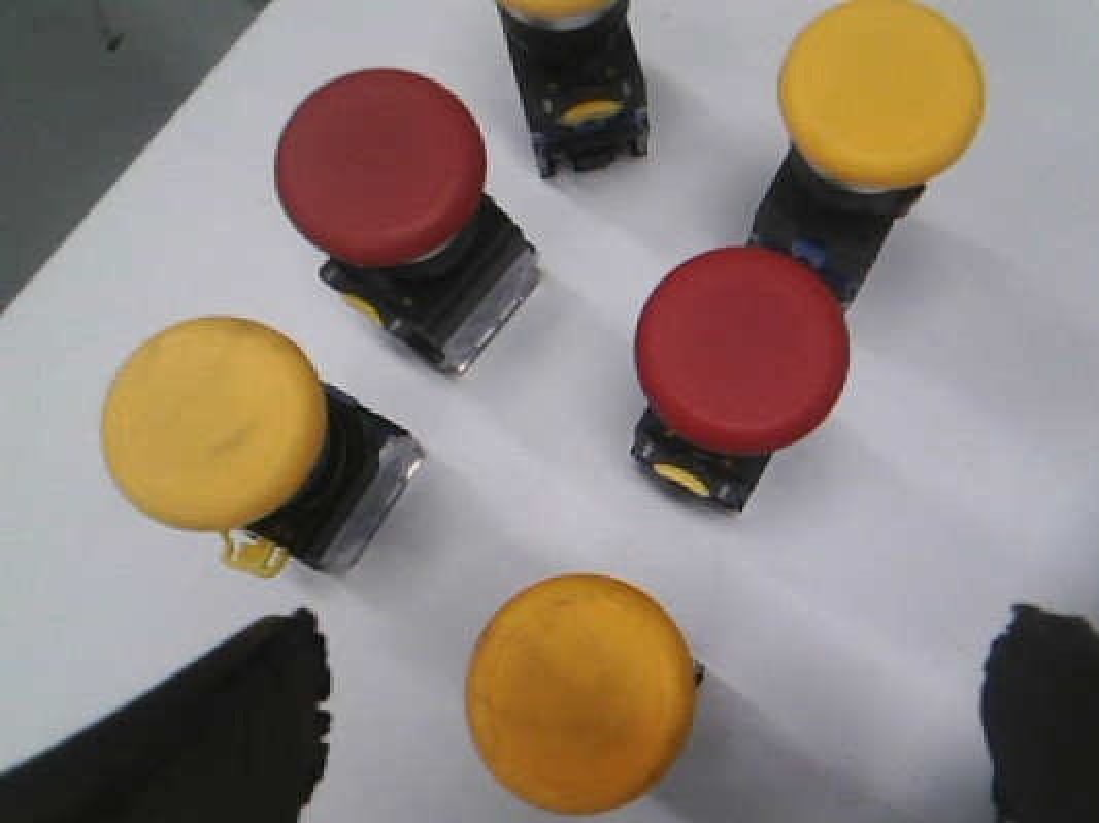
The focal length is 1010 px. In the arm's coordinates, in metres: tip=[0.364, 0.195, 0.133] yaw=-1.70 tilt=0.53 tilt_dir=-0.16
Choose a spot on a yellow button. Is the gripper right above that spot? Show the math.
Yellow button: at (584, 671)
Going straight down, the gripper lands at: (642, 708)
Gap right in the picture ≈ -0.010 m
Gap up in the picture ≈ 0.005 m
Picture right, in the arm's axes = (cos(yaw), sin(yaw)) = (cos(-1.70), sin(-1.70)) = (-0.129, -0.992)
Picture up, in the arm's axes = (-sin(yaw), cos(yaw)) = (0.992, -0.129)
Move = gap right × picture right + gap up × picture up = -0.010 × (-0.129, -0.992) + 0.005 × (0.992, -0.129) = (0.006, 0.009) m
Goal = tip + move = (0.364, 0.195) + (0.006, 0.009) = (0.370, 0.204) m
Length of the move = √(0.006² + 0.009²) = 0.011 m
Lined up (within 0.02 m)? 0.011 < 0.02, so yes
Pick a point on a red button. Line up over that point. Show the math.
Red button: at (382, 153)
Going straight down, the gripper lands at: (642, 708)
Gap right in the picture ≈ -0.050 m
Gap up in the picture ≈ 0.095 m
Picture right, in the arm's axes = (cos(yaw), sin(yaw)) = (cos(-1.70), sin(-1.70)) = (-0.129, -0.992)
Picture up, in the arm's axes = (-sin(yaw), cos(yaw)) = (0.992, -0.129)
Move = gap right × picture right + gap up × picture up = -0.050 × (-0.129, -0.992) + 0.095 × (0.992, -0.129) = (0.101, 0.037) m
Goal = tip + move = (0.364, 0.195) + (0.101, 0.037) = (0.465, 0.232) m
Length of the move = √(0.101² + 0.037²) = 0.108 m
Lined up before moving (within 0.02 m)? 0.108 ≥ 0.02, so no
